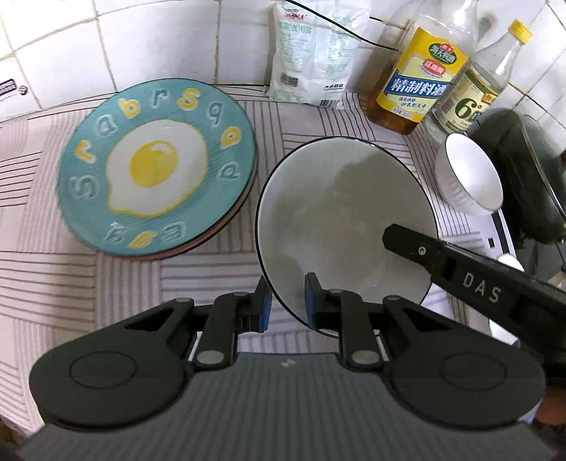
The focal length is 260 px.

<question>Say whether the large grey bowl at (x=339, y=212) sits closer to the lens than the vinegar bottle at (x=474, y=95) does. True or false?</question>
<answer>True.</answer>
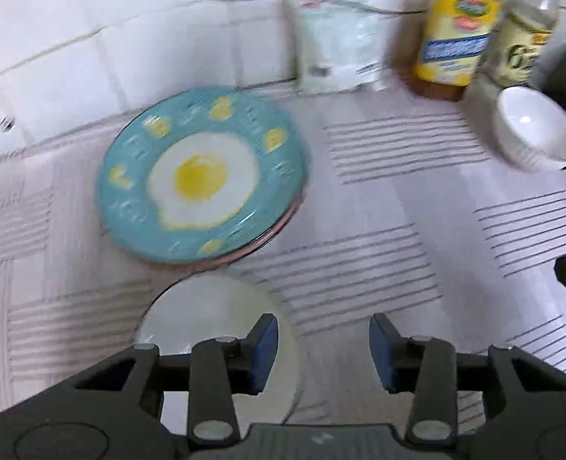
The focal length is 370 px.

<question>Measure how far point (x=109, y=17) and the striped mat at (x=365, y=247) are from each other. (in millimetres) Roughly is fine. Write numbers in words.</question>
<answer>Three hundred fifty-five millimetres.</answer>
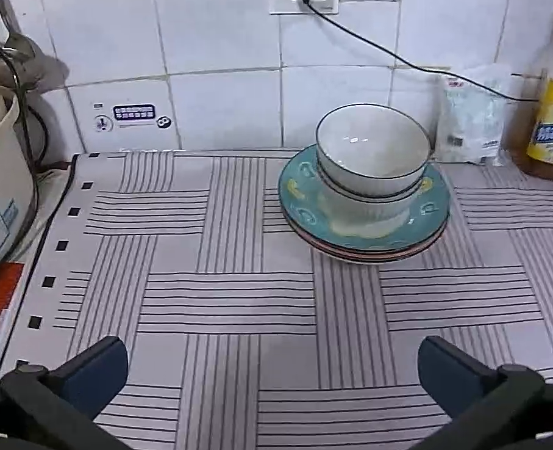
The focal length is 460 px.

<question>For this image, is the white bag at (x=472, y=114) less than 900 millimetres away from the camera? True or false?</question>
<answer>True.</answer>
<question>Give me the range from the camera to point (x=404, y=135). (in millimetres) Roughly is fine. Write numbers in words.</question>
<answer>Four hundred sixty-eight millimetres.</answer>
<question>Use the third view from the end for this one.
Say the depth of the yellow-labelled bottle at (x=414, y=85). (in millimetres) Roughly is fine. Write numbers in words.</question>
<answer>Two hundred sixty-three millimetres.</answer>
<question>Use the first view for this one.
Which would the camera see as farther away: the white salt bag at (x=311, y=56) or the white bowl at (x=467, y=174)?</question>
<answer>The white bowl.</answer>
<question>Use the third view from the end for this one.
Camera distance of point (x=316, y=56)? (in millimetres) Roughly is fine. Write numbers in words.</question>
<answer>Two hundred forty-five millimetres.</answer>
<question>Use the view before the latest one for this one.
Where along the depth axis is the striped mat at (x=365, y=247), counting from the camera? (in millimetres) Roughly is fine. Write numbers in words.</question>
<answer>Three hundred thirty-one millimetres.</answer>
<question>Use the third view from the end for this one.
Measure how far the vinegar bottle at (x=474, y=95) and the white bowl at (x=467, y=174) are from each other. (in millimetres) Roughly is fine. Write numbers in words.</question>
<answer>One hundred fifteen millimetres.</answer>
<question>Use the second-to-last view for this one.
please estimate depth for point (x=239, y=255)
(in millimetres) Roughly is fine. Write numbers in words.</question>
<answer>Two hundred ninety-four millimetres.</answer>
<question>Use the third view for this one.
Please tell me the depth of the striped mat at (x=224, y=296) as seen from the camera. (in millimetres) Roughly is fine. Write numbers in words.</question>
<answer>Four hundred sixty-eight millimetres.</answer>
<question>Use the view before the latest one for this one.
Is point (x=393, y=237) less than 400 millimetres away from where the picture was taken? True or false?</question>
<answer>True.</answer>
